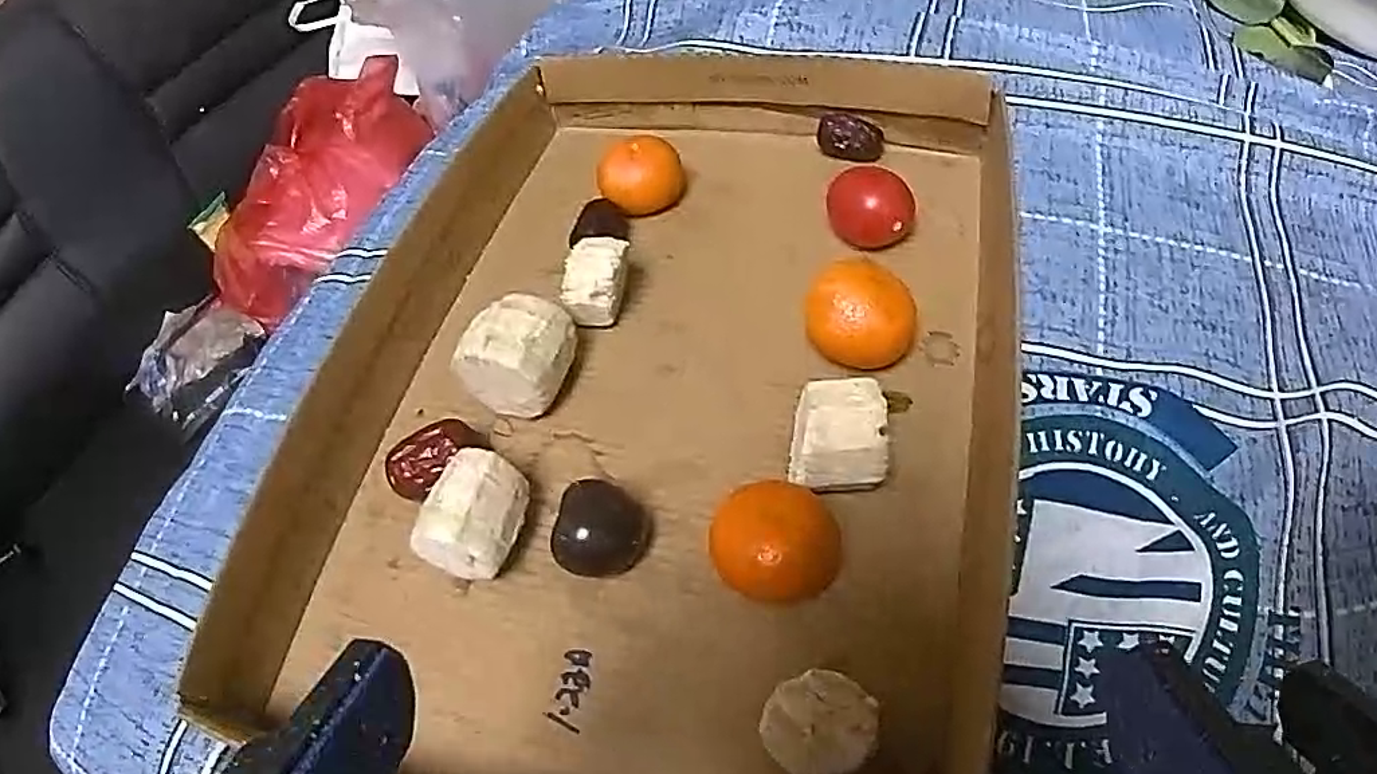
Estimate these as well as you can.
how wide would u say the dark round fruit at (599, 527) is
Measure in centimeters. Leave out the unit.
2.9
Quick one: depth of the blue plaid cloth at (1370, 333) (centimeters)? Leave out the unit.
25.9
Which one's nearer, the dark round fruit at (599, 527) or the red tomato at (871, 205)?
dark round fruit
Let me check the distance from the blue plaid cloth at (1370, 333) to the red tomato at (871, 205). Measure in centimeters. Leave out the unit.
20.7
